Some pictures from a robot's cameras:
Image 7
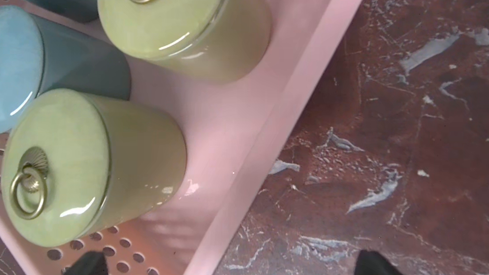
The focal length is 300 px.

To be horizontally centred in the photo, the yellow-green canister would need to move right.
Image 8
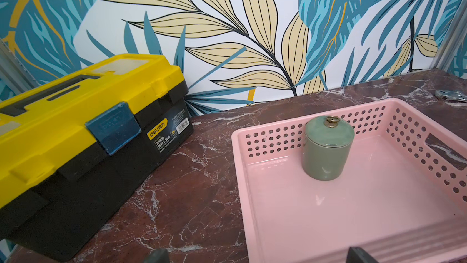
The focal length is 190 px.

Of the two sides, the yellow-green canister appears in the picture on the right.
